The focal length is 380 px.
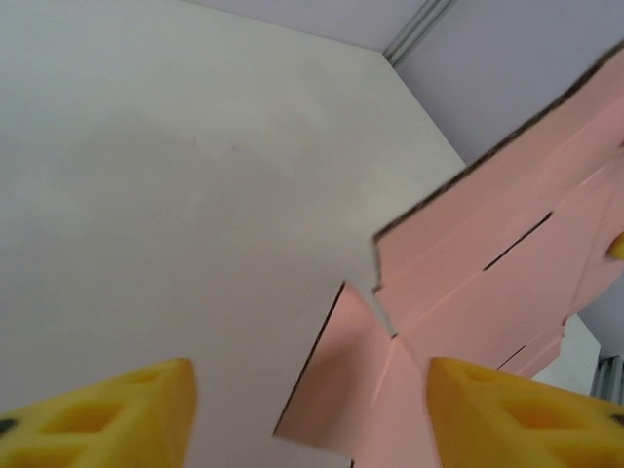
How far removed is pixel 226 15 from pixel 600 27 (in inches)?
22.60

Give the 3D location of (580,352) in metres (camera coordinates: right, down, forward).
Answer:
(0.427, 0.185, 0.593)

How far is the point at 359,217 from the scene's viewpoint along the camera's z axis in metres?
0.44

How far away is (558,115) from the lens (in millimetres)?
93

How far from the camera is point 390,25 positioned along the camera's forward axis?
744 millimetres

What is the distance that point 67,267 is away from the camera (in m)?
0.23

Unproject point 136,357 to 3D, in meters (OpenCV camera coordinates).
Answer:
(-0.103, 0.074, 0.228)

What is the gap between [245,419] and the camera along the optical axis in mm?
246

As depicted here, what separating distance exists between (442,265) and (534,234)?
0.05 m

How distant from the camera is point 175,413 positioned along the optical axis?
0.264 ft

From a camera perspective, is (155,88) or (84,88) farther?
(155,88)

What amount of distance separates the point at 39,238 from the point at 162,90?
195 mm

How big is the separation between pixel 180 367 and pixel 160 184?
0.815 feet

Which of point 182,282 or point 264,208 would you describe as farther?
point 264,208

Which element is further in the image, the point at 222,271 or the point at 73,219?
the point at 222,271

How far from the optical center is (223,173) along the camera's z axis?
1.159 feet

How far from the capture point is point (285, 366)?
28.3cm
